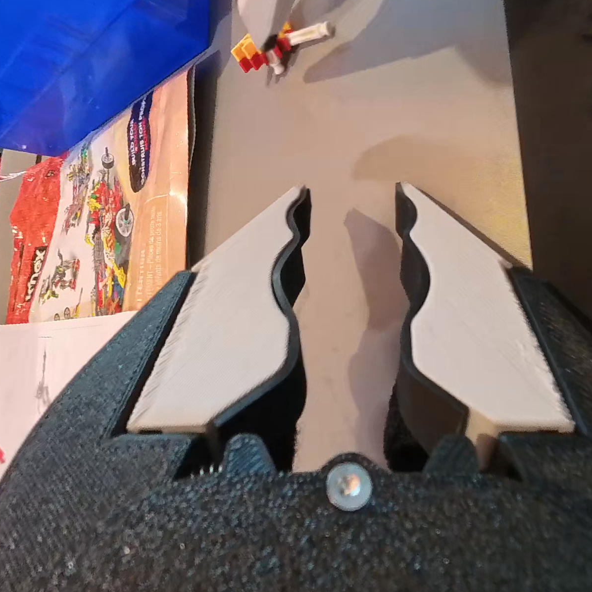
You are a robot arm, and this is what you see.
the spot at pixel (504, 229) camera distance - 4.8 inches
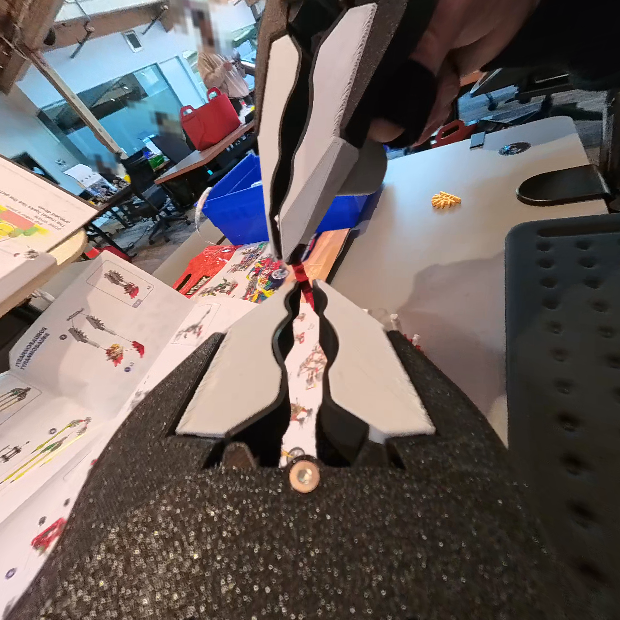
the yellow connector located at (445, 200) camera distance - 13.5 inches
